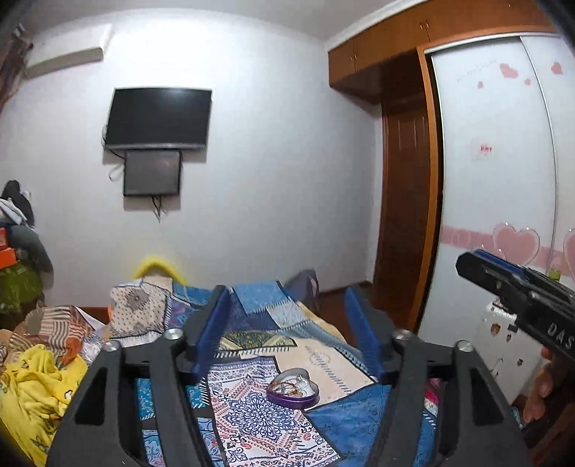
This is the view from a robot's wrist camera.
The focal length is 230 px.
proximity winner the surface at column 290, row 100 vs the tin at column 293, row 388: The tin at column 293, row 388.
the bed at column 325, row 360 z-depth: 501mm.
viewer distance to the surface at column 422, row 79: 1313mm.
